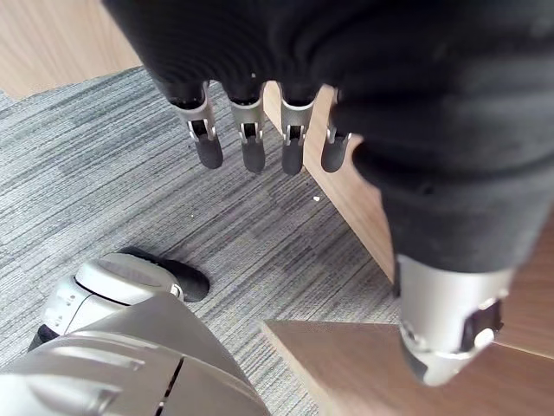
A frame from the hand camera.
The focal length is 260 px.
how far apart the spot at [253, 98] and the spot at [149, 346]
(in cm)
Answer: 17.7 cm
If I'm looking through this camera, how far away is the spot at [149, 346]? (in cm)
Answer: 18.4 cm
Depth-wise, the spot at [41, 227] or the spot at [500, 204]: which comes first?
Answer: the spot at [500, 204]
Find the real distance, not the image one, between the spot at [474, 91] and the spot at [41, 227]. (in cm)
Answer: 67.6 cm
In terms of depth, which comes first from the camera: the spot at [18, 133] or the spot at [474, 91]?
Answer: the spot at [474, 91]
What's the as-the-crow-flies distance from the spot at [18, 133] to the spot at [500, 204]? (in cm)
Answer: 74.9 cm
